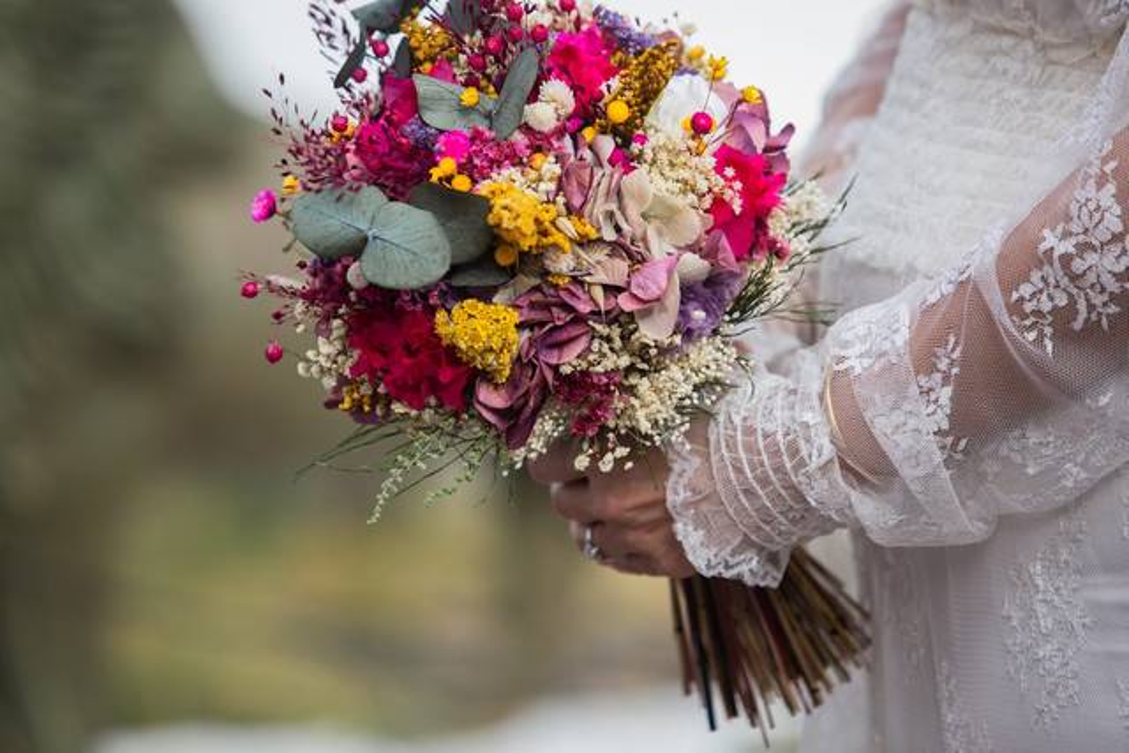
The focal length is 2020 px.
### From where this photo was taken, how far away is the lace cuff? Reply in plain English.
Estimated at 94.8 centimetres.

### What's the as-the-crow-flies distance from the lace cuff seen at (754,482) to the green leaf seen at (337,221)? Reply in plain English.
Roughly 23.0 centimetres in a straight line.

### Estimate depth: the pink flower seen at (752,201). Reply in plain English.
It's about 95.0 centimetres away.

